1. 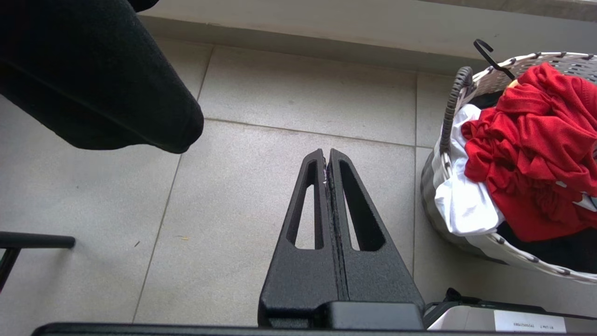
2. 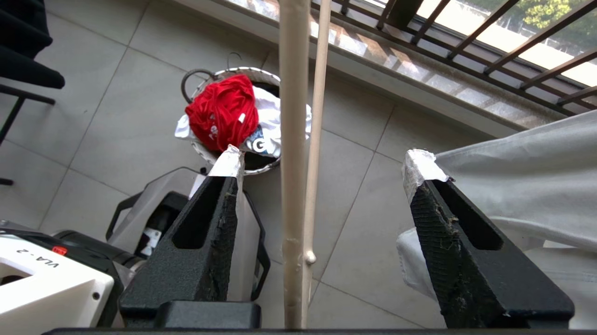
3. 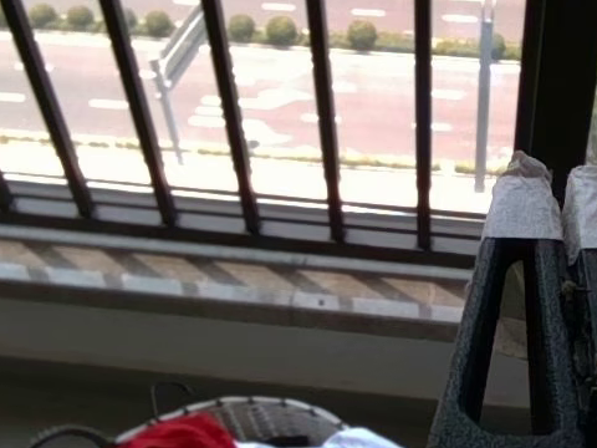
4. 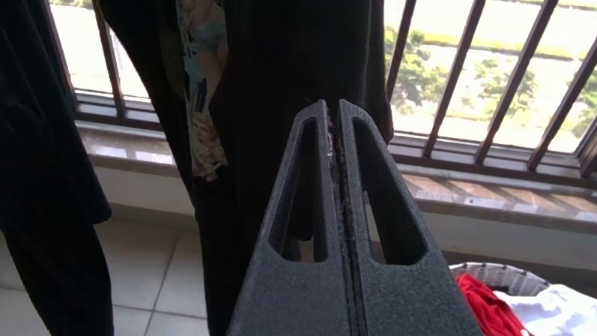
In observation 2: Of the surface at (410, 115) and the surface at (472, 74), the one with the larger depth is the surface at (410, 115).
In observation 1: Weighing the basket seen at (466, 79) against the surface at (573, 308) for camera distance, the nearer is the basket seen at (466, 79).
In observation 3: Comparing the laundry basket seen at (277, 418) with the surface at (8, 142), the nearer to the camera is the laundry basket seen at (277, 418).
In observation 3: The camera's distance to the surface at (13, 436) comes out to 149.7 cm.
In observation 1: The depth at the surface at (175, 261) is 73.7 cm.
